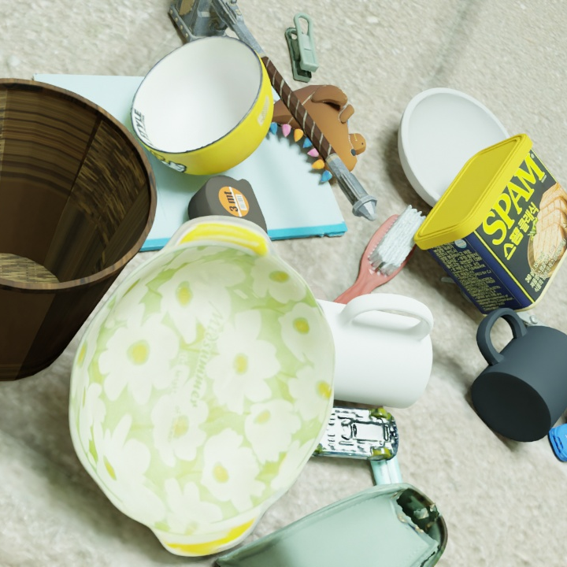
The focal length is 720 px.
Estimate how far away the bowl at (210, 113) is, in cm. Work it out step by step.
Endpoints: (132, 105), (273, 105)
Actual span ≈ 11.8 cm
Span in pixels = 273 − 132 = 141 px
Distance = focal length × actual span ÷ span in pixels = 720 × 11.8 ÷ 141 = 60.3 cm
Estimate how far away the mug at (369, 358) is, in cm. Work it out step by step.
Endpoints: (327, 321), (433, 321)
Actual span ≈ 8.1 cm
Span in pixels = 433 − 327 = 106 px
Distance = focal length × actual span ÷ span in pixels = 720 × 8.1 ÷ 106 = 55.0 cm
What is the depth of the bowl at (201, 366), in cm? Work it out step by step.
Endpoints: (302, 276), (106, 495)
Actual span ≈ 19.7 cm
Span in pixels = √((302 − 106)² + (495 − 276)²) = 294 px
Distance = focal length × actual span ÷ span in pixels = 720 × 19.7 ÷ 294 = 48.2 cm
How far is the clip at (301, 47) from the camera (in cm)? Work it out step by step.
Endpoints: (296, 13), (307, 82)
Actual span ≈ 7.3 cm
Span in pixels = √((307 − 296)² + (82 − 13)²) = 70 px
Distance = focal length × actual span ÷ span in pixels = 720 × 7.3 ÷ 70 = 75.1 cm
